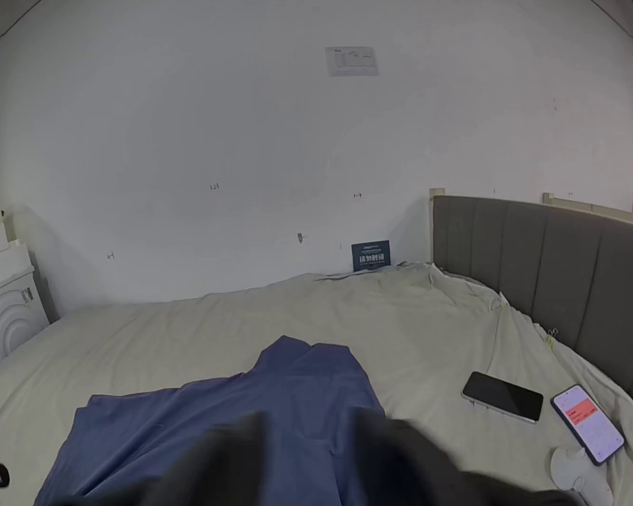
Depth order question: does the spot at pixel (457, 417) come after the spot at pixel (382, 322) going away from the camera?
Nope
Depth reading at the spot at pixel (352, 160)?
44.8 inches
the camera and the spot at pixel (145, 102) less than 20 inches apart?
Nope
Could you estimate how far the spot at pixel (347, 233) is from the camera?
47.1 inches
